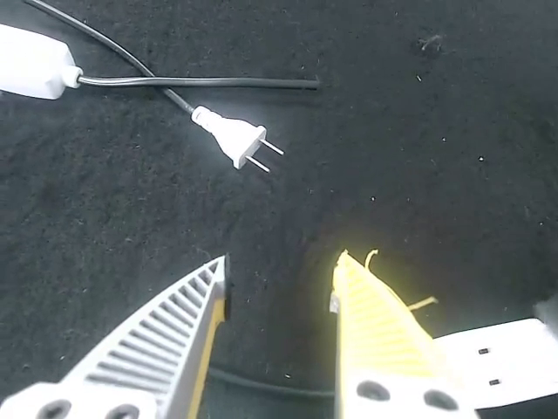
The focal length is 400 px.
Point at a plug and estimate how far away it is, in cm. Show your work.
Pixel: (239, 139)
Edges: (221, 149), (250, 124)
Span in the image = √((250 − 221)² + (149 − 124)²) = 38 px
True span ≈ 2.2 cm
Distance from the camera = focal length × true span ÷ span in the image = 400 × 2.2 ÷ 38 = 23.2 cm
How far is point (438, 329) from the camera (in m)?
0.185
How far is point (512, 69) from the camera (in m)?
0.262
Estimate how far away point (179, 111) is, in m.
0.234
